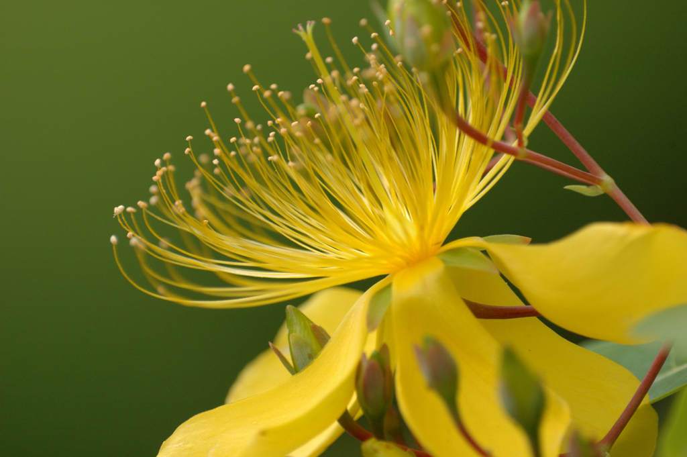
<question>how far away is the reddish stem near (552, 125) from the camera in this shot
In centimetres, please. Tell me briefly.</question>
<answer>Roughly 7.1 cm from the viewpoint.</answer>
<question>Find the distance between the reddish stem near (552, 125) and the small green leaflet near (467, 260). In centimetres, please. Tell me briefly.</question>
<answer>That's roughly 1.3 cm.</answer>
